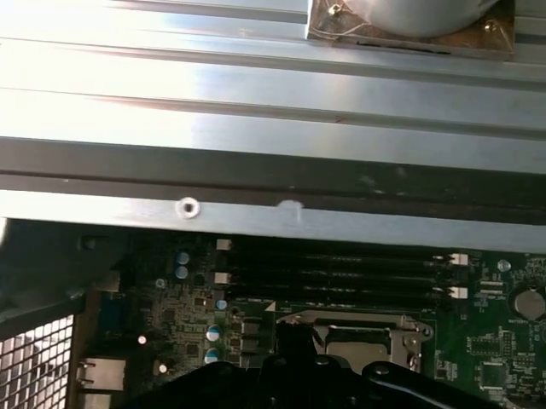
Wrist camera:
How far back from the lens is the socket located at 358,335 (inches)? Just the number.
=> 8.5
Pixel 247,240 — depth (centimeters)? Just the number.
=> 21.5
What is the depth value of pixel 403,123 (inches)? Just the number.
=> 10.2
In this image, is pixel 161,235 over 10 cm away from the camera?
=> yes
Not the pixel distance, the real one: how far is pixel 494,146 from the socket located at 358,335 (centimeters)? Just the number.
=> 17.6
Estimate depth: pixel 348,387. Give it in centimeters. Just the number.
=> 9.6
